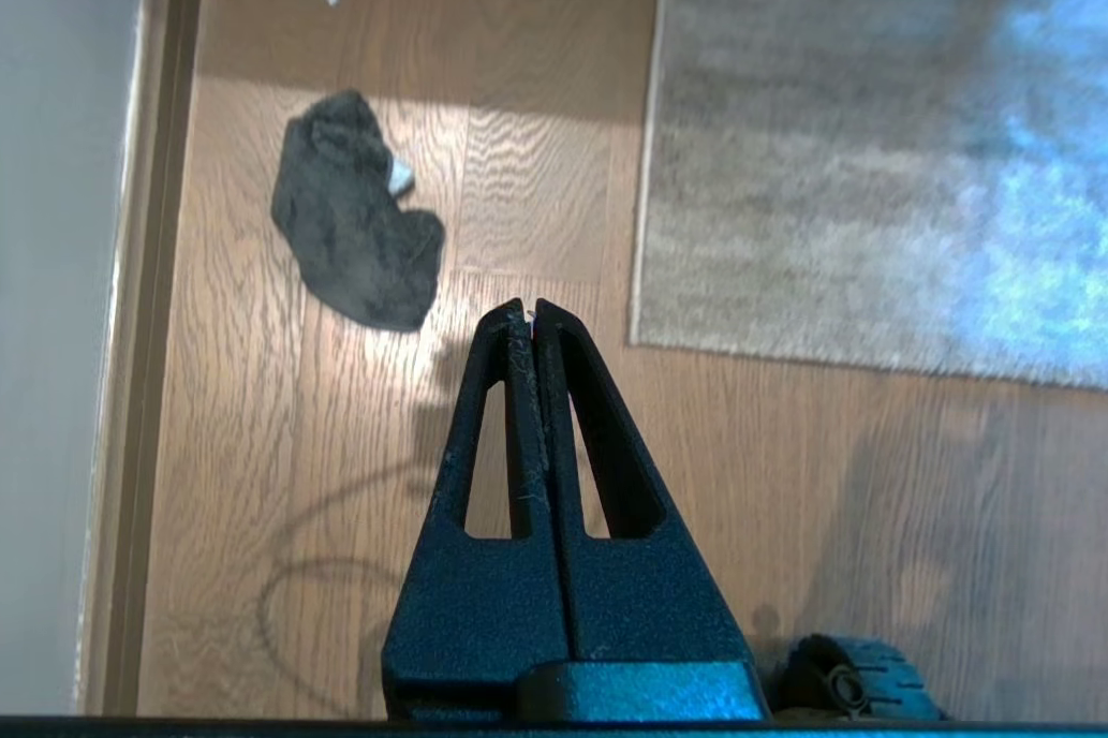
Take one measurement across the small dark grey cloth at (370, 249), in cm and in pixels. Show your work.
Real size: about 19.4 cm
Edge pixels: (291, 121), (419, 327)
Apparent size = sqrt((419 - 291)^2 + (327 - 121)^2) = 243 px
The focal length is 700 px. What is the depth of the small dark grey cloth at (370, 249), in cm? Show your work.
Depth = focal length * real size / apparent size = 700 * 19.4 / 243 = 55.9 cm
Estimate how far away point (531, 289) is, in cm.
60.7
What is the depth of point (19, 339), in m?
0.422
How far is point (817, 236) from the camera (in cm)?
61.2
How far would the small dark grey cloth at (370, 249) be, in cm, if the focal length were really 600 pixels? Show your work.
Depth = focal length * real size / apparent size = 600 * 19.4 / 243 = 47.9 cm
